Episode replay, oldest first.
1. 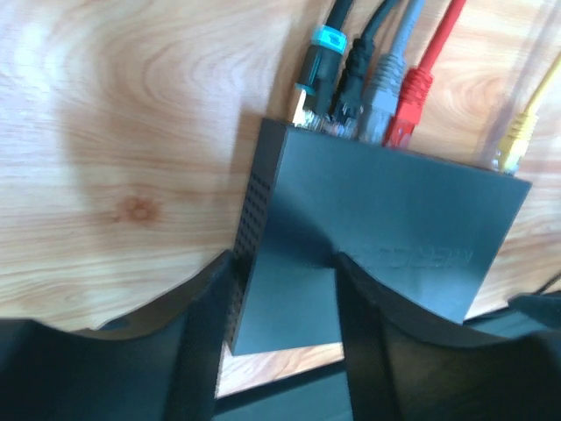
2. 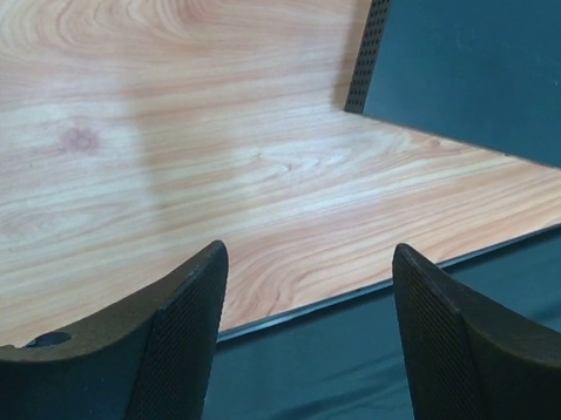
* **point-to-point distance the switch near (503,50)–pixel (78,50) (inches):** 8.1
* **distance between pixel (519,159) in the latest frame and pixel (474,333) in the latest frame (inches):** 9.0
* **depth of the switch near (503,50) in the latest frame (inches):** 8.8
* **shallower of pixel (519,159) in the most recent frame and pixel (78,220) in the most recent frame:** pixel (78,220) in the most recent frame
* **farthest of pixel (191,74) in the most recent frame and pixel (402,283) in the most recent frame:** pixel (191,74) in the most recent frame
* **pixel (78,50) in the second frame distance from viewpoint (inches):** 8.0
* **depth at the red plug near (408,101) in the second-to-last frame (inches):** 5.7
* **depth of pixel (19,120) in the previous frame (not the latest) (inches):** 4.1
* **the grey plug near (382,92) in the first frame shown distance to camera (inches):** 5.4
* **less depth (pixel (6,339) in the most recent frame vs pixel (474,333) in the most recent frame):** pixel (474,333) in the most recent frame
